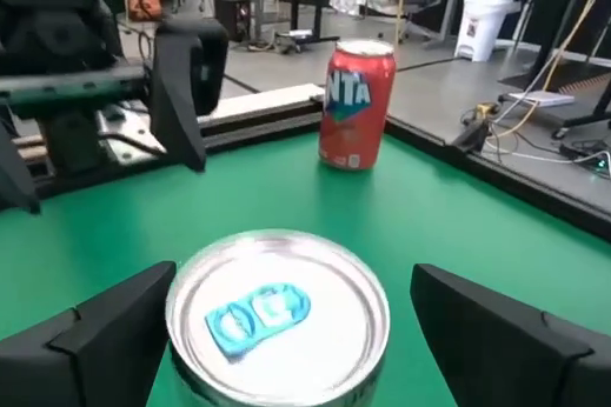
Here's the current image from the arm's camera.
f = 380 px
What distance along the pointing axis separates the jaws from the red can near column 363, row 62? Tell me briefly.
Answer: 28.4 cm forward.
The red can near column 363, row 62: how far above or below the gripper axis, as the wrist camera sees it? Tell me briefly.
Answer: Jog 6.2 cm up.
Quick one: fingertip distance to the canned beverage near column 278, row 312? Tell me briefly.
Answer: Something like 2.4 cm.
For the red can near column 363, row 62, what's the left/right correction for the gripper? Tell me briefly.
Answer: Just about 8.2 cm right.
